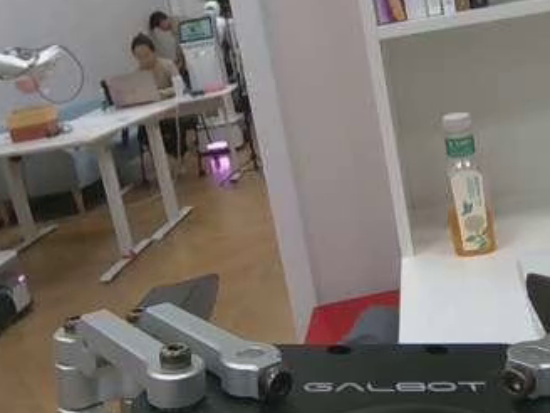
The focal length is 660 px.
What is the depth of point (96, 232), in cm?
413.8
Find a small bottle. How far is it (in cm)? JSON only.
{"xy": [468, 205], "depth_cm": 93.0}
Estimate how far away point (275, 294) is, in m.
2.758
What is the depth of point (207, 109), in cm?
528.8
